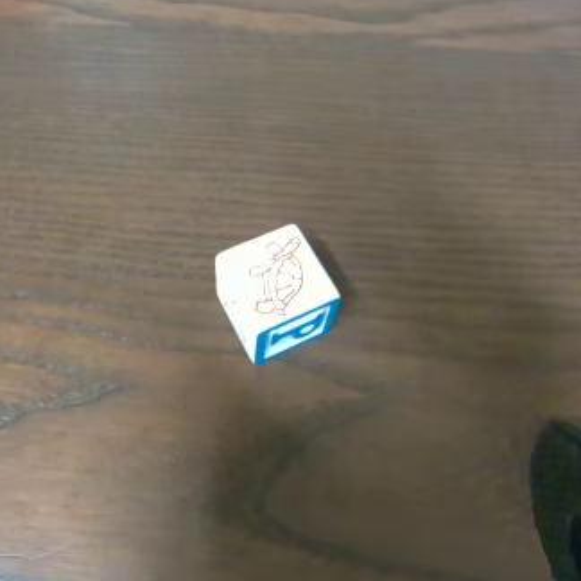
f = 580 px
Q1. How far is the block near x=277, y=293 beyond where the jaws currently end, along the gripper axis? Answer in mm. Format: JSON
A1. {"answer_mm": 87}

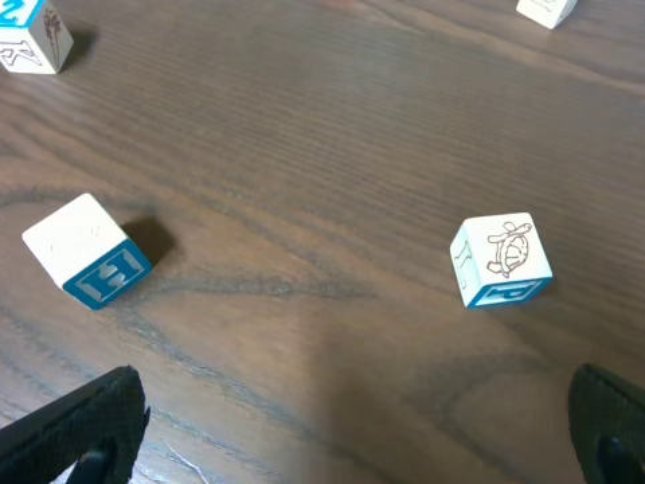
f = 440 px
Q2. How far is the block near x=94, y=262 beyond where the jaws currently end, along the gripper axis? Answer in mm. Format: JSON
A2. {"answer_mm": 76}

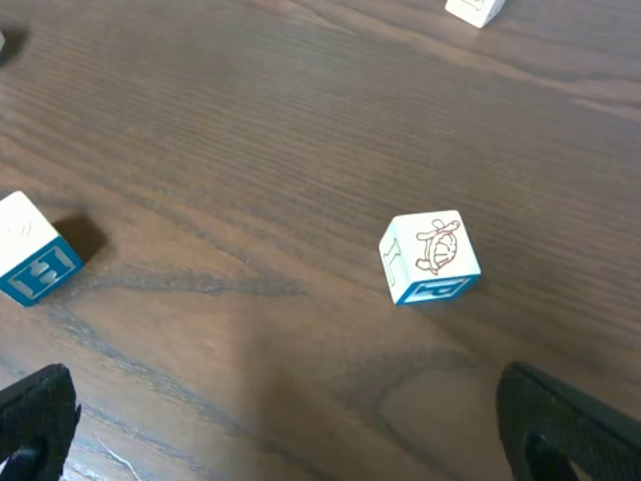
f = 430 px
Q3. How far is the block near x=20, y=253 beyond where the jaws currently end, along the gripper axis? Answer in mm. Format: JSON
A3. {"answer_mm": 77}

